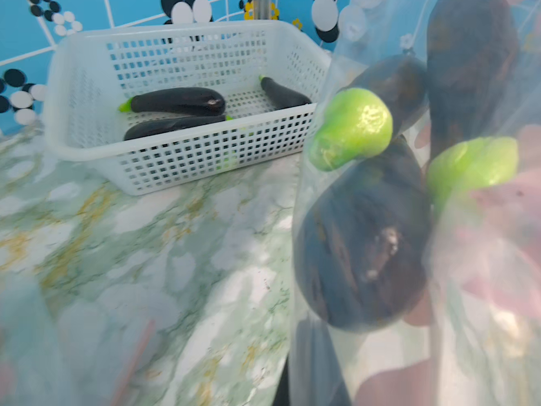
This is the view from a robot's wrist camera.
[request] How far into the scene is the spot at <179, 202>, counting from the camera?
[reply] around 37.6 cm
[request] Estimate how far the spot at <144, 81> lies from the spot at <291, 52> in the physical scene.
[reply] around 25.5 cm
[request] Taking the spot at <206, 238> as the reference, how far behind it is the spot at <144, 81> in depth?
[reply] around 13.6 cm
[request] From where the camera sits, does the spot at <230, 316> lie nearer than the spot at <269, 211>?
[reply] yes
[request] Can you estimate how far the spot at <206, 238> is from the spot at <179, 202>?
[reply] around 6.7 cm
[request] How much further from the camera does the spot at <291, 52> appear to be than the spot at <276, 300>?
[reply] around 17.4 cm
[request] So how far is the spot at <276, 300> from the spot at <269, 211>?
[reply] around 11.0 cm
